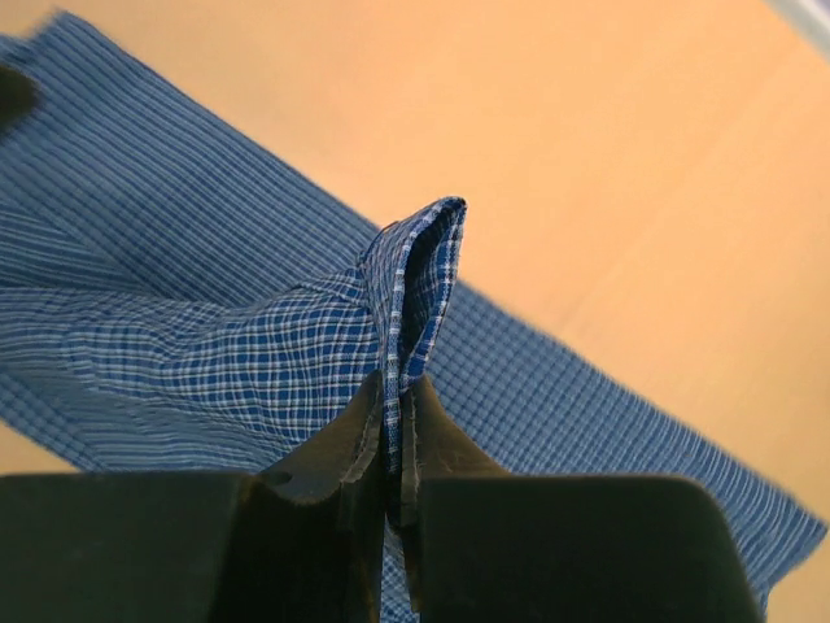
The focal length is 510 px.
sideways offset of the blue cloth at [145, 271] from fingertips: 174 mm to the left
